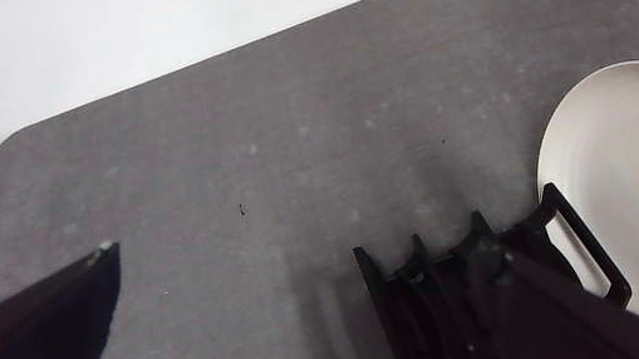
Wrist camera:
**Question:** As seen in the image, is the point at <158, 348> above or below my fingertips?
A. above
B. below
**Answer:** B.

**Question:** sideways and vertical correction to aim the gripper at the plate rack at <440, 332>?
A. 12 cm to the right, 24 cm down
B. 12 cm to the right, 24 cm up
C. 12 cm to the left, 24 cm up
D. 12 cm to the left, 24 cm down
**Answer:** A.

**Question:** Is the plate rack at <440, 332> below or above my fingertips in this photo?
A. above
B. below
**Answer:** B.

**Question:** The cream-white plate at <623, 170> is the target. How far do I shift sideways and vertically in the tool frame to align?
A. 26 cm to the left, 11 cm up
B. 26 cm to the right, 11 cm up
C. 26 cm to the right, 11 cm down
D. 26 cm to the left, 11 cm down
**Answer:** C.

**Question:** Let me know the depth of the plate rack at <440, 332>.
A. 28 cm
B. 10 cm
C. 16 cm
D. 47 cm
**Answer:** D.

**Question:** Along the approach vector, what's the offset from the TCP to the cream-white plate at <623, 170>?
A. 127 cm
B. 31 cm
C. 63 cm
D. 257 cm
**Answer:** B.

